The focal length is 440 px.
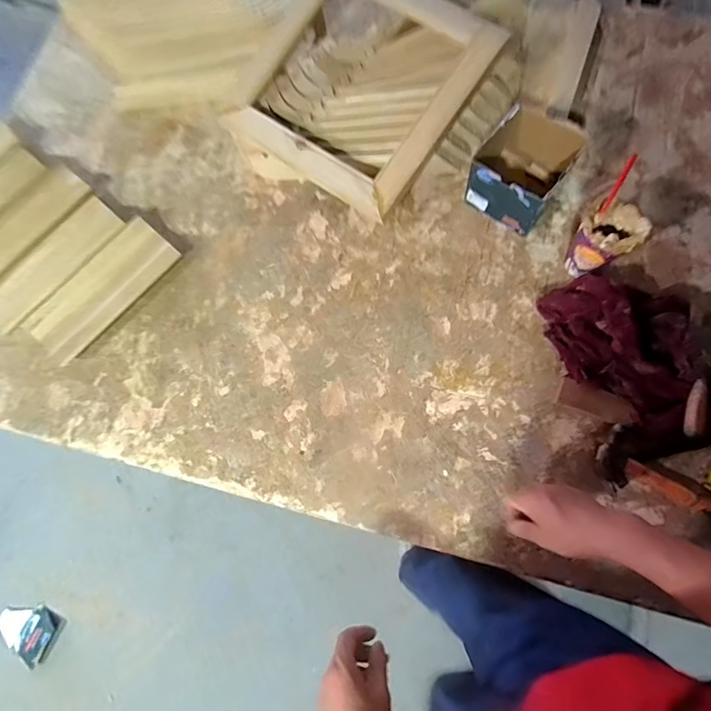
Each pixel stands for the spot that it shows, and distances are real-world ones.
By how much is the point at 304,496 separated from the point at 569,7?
41.50 inches

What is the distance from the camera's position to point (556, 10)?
88.1 cm

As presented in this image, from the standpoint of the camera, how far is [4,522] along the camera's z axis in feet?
4.73

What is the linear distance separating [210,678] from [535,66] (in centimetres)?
176.9

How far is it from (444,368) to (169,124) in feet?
2.33

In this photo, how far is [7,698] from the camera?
4.247ft

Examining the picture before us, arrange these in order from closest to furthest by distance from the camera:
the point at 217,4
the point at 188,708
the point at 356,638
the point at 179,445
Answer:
the point at 356,638 → the point at 179,445 → the point at 217,4 → the point at 188,708

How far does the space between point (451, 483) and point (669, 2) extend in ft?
4.59

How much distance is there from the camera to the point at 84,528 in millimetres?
1421

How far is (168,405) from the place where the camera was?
2.518ft

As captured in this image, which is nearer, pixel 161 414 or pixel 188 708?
pixel 161 414

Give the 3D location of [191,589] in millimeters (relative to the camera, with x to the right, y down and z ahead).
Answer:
(-505, 726, 1385)

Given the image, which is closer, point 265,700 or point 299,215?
point 299,215

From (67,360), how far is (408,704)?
126.9 cm

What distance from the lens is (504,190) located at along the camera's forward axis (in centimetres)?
70.3

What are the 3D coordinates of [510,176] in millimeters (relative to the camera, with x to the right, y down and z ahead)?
(285, -327, 809)

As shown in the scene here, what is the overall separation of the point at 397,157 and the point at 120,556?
1.40 meters

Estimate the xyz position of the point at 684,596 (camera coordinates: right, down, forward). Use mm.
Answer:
(322, 236, 411)

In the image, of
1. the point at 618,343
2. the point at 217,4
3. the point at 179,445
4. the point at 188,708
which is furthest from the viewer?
the point at 188,708

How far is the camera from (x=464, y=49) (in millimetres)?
747

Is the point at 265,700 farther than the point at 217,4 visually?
Yes

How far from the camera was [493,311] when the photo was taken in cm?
75.6

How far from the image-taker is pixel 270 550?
1429mm
